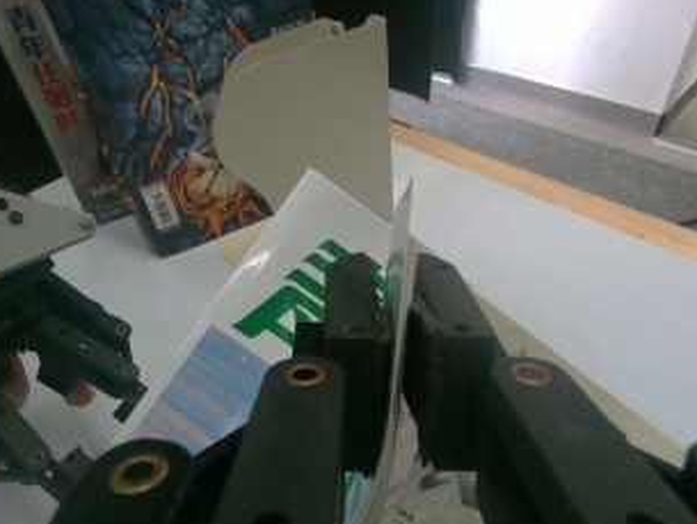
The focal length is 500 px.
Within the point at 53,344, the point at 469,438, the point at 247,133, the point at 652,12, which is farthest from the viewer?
the point at 652,12

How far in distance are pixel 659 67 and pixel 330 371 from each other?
71.32 inches

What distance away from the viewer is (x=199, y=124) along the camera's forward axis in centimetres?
39.6

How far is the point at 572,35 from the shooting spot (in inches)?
63.26

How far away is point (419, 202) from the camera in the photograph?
1.486ft

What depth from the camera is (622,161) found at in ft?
5.044

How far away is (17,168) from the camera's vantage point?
1.218 meters

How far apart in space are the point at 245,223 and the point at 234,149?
0.494 feet

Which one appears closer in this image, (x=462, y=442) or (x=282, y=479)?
(x=282, y=479)

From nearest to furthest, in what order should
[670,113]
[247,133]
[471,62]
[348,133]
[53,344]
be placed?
[53,344], [247,133], [348,133], [670,113], [471,62]

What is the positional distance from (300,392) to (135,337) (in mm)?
339

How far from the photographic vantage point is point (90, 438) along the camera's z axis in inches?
12.24

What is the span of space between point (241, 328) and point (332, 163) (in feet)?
0.671

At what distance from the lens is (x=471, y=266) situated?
0.390 meters

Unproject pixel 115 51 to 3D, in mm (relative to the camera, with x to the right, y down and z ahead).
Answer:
(-166, -150, 350)

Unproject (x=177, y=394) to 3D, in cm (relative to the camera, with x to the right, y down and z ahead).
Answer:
(-5.9, 4.6, 17.0)

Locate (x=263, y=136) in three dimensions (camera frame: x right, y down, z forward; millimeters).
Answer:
(-53, -79, 311)

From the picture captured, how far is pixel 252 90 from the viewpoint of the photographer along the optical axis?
0.952 feet

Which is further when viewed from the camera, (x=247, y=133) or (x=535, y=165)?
(x=535, y=165)

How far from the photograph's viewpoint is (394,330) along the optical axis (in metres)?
0.084

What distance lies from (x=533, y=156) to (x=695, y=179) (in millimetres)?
453

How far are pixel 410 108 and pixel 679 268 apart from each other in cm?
163.2
